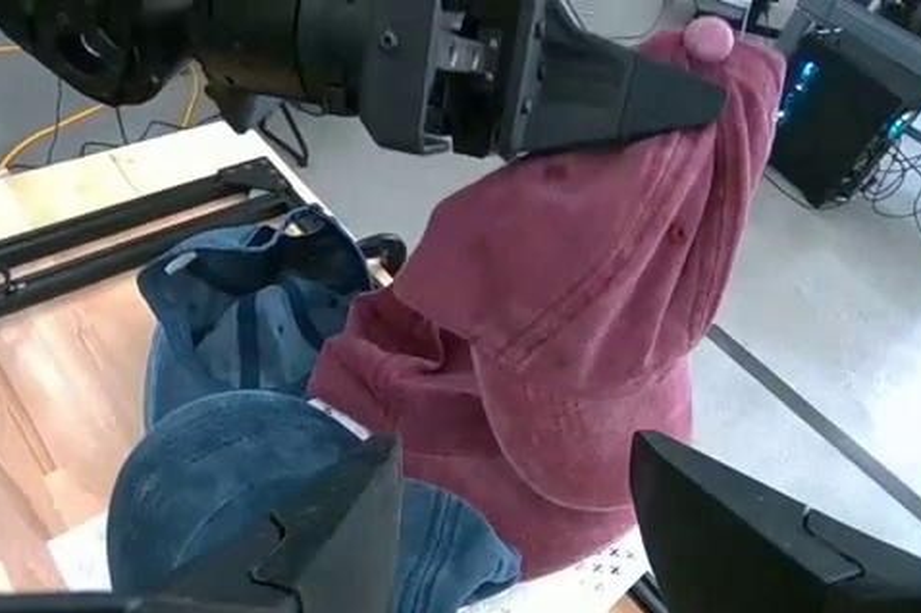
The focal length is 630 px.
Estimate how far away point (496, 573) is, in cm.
27.3
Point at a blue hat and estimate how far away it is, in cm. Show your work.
Position in the image: (251, 290)
Edge pixels: (157, 332), (370, 286)
Span in the image = √((370 − 157)² + (332 − 286)²) = 218 px
Actual span ≈ 19.6 cm
Distance = focal length × actual span ÷ span in the image = 630 × 19.6 ÷ 218 = 56.6 cm
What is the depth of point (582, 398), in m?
0.232
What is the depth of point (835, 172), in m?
2.371
